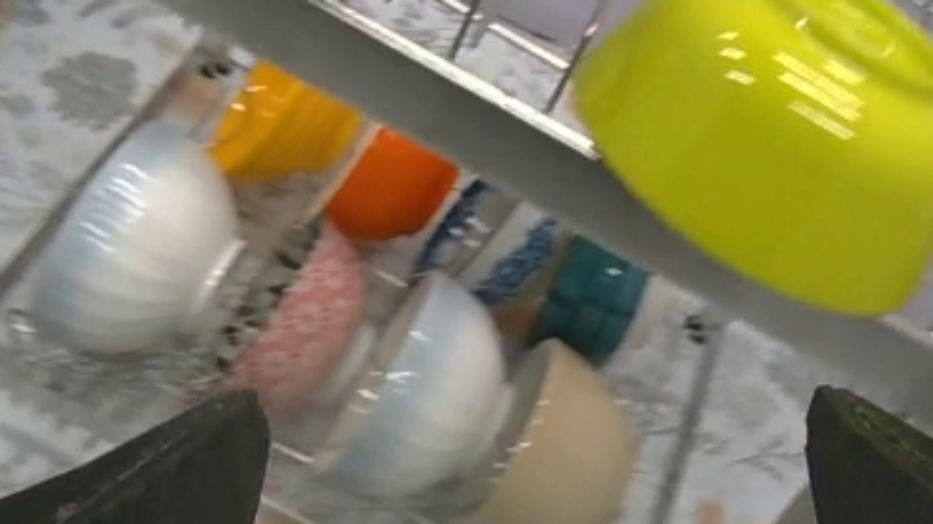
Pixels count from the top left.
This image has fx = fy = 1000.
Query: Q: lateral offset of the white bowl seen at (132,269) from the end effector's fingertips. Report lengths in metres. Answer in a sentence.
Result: The side offset from the fingertips to the white bowl seen at (132,269) works out to 0.182 m to the left.
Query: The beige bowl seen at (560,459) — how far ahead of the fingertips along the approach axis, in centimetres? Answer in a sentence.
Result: The along-axis distance from the fingertips to the beige bowl seen at (560,459) works out to 15.3 cm.
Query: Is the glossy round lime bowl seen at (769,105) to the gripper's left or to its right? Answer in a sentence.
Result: To reach the glossy round lime bowl seen at (769,105), the hand has to go right.
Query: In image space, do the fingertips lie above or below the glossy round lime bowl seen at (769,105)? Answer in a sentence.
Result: The fingertips appear below the glossy round lime bowl seen at (769,105) in the photo.
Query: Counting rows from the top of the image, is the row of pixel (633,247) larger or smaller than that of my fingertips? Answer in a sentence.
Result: The row number is smaller for pixel (633,247).
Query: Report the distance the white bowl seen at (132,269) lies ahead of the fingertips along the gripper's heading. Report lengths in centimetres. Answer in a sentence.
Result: The axial distance from the jaws to the white bowl seen at (132,269) is 20.6 cm.
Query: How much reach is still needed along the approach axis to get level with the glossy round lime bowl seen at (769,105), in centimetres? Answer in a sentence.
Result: Only counting the approach direction, the glossy round lime bowl seen at (769,105) is forward of the fingertip plane by 9.6 cm.
